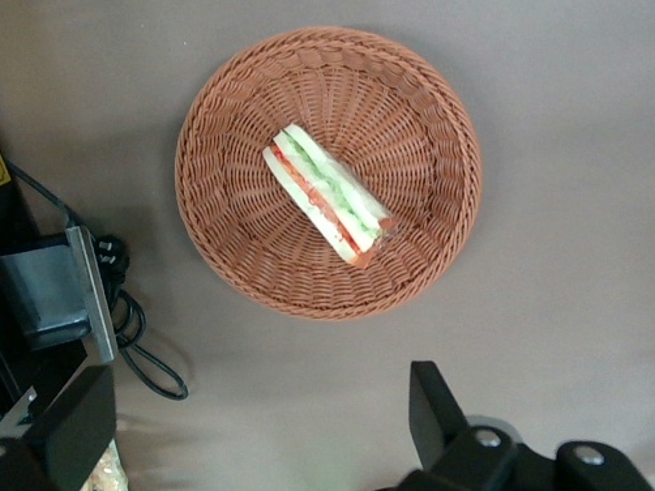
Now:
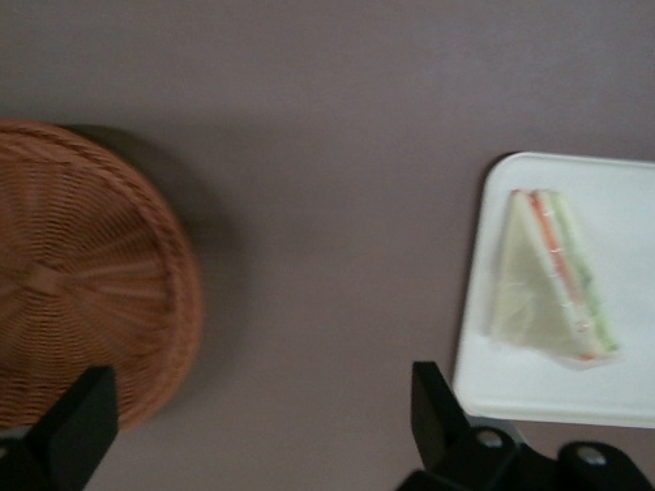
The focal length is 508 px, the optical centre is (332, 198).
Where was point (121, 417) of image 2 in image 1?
[423, 274]
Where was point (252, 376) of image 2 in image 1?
[513, 222]
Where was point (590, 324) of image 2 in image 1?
out of view
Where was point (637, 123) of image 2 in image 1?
out of view
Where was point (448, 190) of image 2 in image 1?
out of view
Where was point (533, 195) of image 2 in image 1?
out of view
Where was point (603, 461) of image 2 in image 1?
on the gripper
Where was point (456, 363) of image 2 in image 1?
out of view
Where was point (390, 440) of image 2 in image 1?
[648, 252]
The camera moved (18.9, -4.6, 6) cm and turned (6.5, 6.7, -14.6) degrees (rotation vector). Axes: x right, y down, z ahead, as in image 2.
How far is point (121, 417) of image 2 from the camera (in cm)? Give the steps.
Match in image 1: (423, 274)
Lens distortion: small
Corrected for the turn = (423, 274) rotated by (-6.5, -6.7, 14.6) degrees = (335, 346)
Shift in x = 335 - 121 = 214 px
Pixels from centre = 335 - 332 = 3 px
Depth = (focal length × move right - pixels from centre × move ahead) / shift = (508 × 18.9 - 3 × 6) / 214 = (9601.2 - 18) / 214 = 9583.2 / 214 = 44.8 cm
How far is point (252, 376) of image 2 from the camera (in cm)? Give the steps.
Match in image 1: (513, 222)
Lens distortion: small
Corrected for the turn = (513, 222) rotated by (-6.5, -6.7, 14.6) degrees = (433, 315)
Shift in x = 433 - 252 = 181 px
Pixels from centre = 433 - 332 = 101 px
Depth = (focal length × move right - pixels from centre × move ahead) / shift = (508 × 18.9 - 101 × 6) / 181 = (9601.2 - 606) / 181 = 8995.2 / 181 = 49.7 cm
